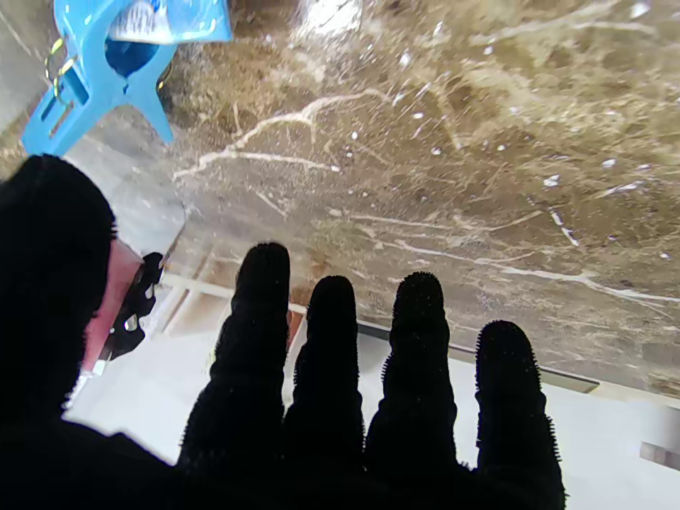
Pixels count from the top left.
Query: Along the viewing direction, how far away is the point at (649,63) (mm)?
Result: 151
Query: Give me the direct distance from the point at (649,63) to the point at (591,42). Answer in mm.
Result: 22
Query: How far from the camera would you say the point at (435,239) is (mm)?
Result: 324
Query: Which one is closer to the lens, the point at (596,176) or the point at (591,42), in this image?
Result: point at (591,42)
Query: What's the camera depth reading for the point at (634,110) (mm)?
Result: 170
